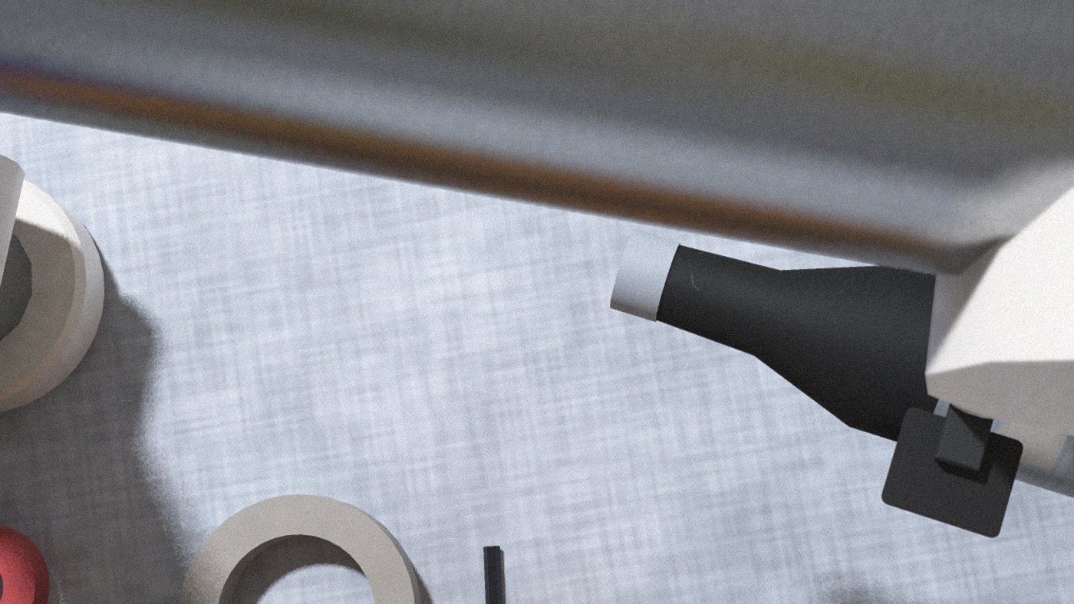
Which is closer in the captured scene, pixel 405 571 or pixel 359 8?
pixel 359 8

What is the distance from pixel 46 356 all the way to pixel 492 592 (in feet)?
0.812

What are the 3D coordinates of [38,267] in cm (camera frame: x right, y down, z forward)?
(-24.7, -1.7, 72.5)

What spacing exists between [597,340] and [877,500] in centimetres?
15.9

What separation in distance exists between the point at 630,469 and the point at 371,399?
13.5cm

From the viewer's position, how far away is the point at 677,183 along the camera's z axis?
203 millimetres

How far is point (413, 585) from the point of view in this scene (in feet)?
2.315

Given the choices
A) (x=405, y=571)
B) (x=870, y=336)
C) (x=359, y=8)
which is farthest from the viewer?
(x=405, y=571)

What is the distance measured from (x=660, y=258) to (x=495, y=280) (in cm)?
24.4

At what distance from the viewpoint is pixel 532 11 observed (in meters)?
0.187

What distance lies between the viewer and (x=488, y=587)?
71.5 centimetres

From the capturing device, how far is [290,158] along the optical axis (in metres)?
0.211

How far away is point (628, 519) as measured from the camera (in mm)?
725

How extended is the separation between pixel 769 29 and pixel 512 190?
0.045m

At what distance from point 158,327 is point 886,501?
0.453 meters

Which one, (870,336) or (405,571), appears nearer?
(870,336)

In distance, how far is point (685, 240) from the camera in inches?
29.47

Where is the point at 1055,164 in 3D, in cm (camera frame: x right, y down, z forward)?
(7.0, -1.8, 19.6)

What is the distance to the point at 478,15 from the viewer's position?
0.614ft

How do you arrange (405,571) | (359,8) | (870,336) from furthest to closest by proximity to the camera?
(405,571), (870,336), (359,8)

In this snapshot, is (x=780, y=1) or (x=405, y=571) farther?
(x=405, y=571)

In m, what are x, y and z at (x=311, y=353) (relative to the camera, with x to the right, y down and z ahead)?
(-0.115, 0.026, 0.747)

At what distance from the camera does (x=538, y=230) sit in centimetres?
75.3
